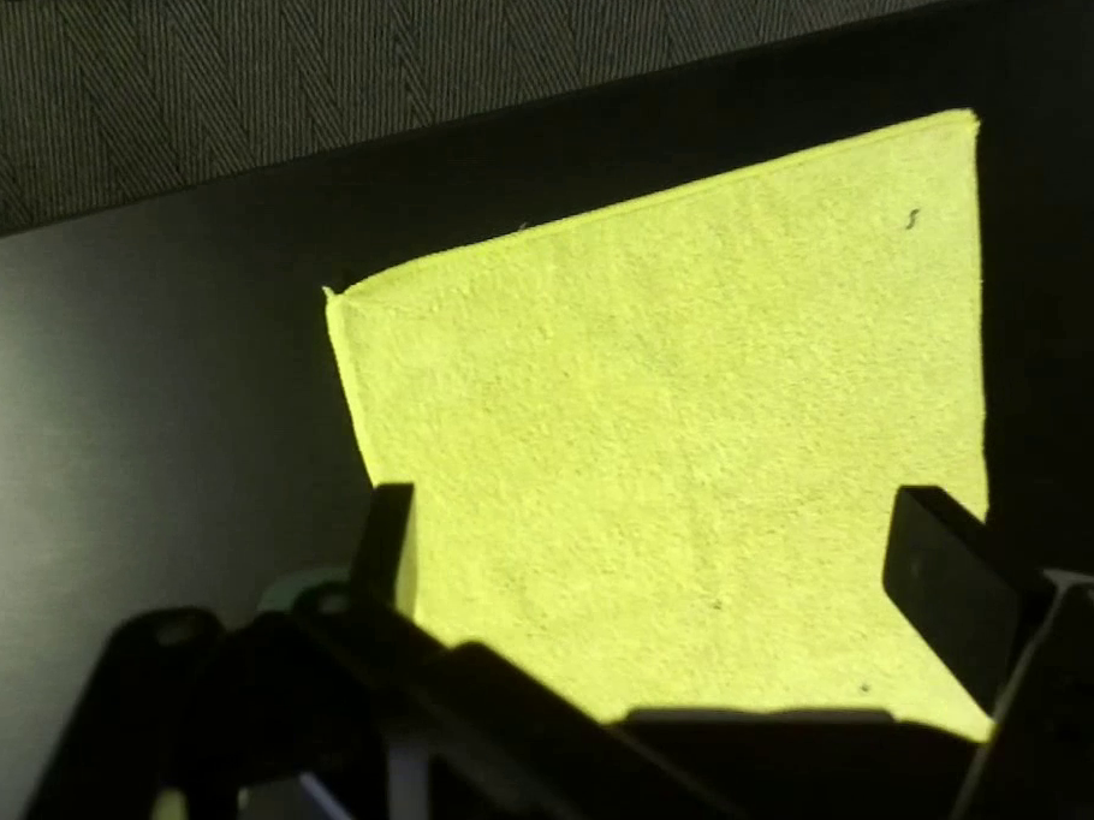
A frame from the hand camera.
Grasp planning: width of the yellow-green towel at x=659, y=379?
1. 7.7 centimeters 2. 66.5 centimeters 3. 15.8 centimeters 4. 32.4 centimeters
4. 32.4 centimeters

